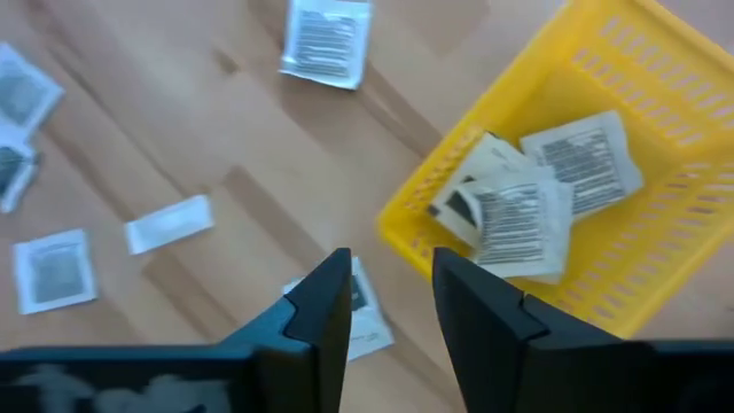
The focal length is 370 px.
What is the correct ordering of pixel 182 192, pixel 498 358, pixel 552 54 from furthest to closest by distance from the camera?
pixel 182 192 → pixel 552 54 → pixel 498 358

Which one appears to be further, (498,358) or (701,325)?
(701,325)

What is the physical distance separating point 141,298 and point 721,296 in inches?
13.66

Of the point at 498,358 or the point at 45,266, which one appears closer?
the point at 498,358

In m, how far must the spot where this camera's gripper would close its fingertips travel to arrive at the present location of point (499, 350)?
0.044

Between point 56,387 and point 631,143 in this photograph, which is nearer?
point 56,387

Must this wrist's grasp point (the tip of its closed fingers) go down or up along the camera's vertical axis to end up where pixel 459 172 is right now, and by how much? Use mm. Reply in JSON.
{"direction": "up", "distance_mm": 36}

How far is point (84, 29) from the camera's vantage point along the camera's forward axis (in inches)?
10.24

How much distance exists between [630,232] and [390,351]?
0.488 feet

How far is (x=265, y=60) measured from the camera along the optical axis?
24.1 centimetres

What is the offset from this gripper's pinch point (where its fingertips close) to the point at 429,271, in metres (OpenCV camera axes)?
(0.018, 0.012, 0.059)

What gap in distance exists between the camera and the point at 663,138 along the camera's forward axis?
0.657 feet

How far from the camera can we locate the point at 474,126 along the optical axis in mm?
174

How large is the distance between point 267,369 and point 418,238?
0.163 metres

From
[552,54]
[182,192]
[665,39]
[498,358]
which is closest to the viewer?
[498,358]

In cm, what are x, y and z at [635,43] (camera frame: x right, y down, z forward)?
(12.5, -7.5, 17.1)

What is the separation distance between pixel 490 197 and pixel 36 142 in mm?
310

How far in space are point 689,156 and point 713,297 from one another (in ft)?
0.257

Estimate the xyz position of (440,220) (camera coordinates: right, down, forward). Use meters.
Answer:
(0.041, 0.009, 0.205)

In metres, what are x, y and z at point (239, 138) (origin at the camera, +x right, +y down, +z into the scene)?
(-0.082, -0.043, 0.242)

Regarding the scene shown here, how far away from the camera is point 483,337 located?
0.246 ft

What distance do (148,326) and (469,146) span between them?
0.770ft

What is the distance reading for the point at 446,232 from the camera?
0.680ft

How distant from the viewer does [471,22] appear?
0.732ft

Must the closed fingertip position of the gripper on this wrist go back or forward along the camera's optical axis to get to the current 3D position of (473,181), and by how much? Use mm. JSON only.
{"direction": "forward", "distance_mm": 92}

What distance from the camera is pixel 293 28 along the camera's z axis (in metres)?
0.237

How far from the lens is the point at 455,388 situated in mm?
219
